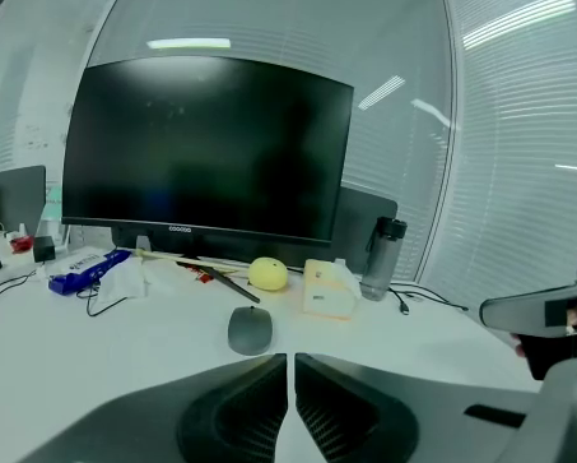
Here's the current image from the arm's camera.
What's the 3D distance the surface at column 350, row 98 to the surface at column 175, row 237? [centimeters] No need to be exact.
52 centimeters.
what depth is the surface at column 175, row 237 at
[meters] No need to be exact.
0.45 meters.
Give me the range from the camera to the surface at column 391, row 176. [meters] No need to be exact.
0.57 meters.
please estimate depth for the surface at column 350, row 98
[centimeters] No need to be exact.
37 centimeters.
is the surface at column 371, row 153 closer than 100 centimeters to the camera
Yes.
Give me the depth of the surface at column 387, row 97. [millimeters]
531 millimeters.
